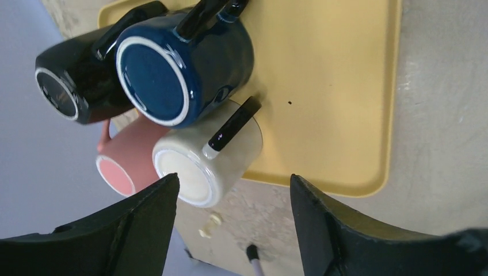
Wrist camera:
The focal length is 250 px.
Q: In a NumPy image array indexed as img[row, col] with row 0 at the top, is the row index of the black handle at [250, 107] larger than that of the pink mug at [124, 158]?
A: no
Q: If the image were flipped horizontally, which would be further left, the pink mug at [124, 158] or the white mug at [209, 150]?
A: the white mug
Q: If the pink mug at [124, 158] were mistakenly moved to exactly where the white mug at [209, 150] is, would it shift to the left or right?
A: right
